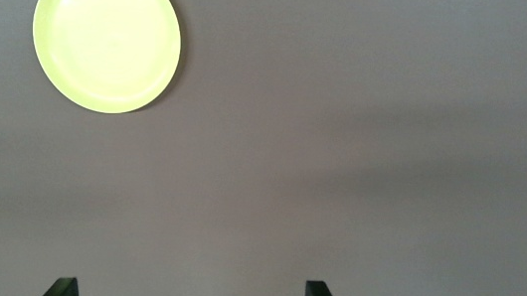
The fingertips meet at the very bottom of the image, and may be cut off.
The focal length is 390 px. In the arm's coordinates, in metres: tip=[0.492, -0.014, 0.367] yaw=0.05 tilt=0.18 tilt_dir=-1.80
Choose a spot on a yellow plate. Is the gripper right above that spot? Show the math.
Yellow plate: pixel (106, 37)
Spot straight below the gripper: (223, 117)
Error right in the image ≈ -0.148 m
Error up in the image ≈ 0.107 m
Image right, in the arm's axes = (cos(yaw), sin(yaw)) = (cos(0.05), sin(0.05)) = (0.999, 0.050)
Image up, in the arm's axes = (-sin(yaw), cos(yaw)) = (-0.050, 0.999)
Move = error right * image right + error up * image up = -0.148 * (0.999, 0.050) + 0.107 * (-0.050, 0.999) = (-0.153, 0.099) m
Goal = tip + move = (0.492, -0.014) + (-0.153, 0.099) = (0.339, 0.085) m
Length of the move = sqrt((-0.153)^2 + 0.099^2) = 0.182 m
Lined up (within 0.02 m)? 0.182 >= 0.02, so no
